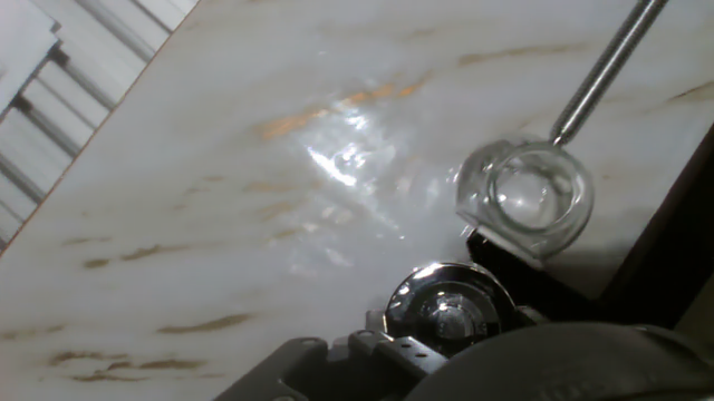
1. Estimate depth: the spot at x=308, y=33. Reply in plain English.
It's about 14.0 inches away.
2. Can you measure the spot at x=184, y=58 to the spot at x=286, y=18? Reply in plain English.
Around 3.1 inches, point to point.
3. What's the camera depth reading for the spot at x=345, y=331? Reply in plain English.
The camera is 13.9 inches from the spot at x=345, y=331.
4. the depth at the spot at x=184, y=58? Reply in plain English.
14.2 inches.
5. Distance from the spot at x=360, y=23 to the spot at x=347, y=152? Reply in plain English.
3.5 inches or so.
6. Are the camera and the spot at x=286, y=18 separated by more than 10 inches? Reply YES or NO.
YES
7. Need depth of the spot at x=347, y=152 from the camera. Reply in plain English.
Roughly 13.9 inches.
